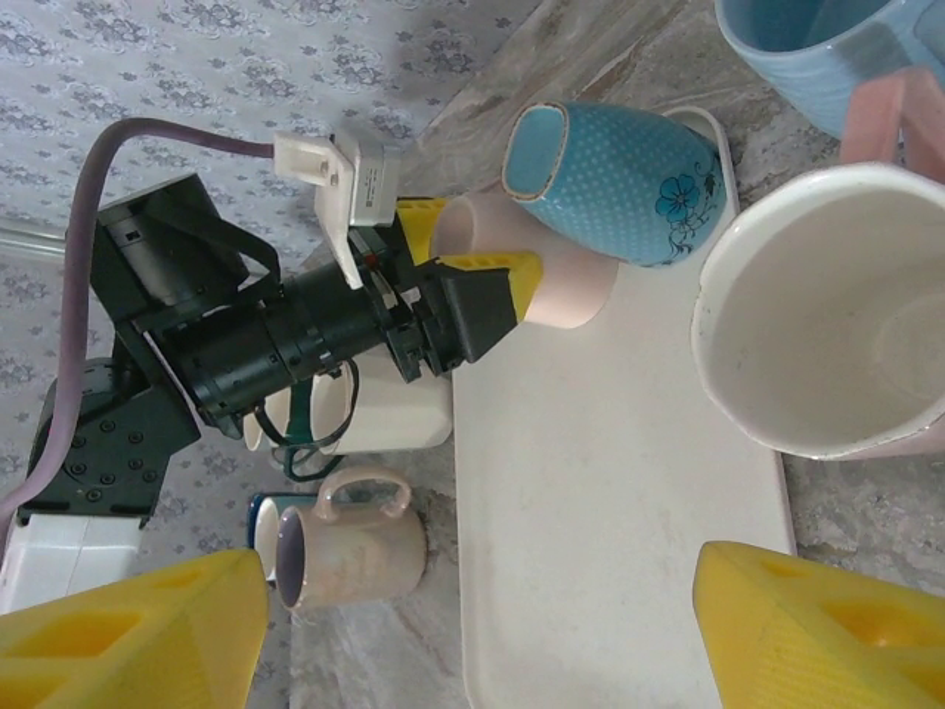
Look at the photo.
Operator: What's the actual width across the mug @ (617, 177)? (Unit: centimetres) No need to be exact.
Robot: approx. 7 cm
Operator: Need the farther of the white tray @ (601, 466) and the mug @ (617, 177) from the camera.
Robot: the white tray
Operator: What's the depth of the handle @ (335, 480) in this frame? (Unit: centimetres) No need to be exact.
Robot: approx. 49 cm
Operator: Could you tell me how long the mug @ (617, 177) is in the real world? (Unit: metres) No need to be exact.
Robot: approx. 0.12 m
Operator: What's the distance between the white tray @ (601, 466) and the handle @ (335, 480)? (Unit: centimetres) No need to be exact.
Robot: approx. 24 cm
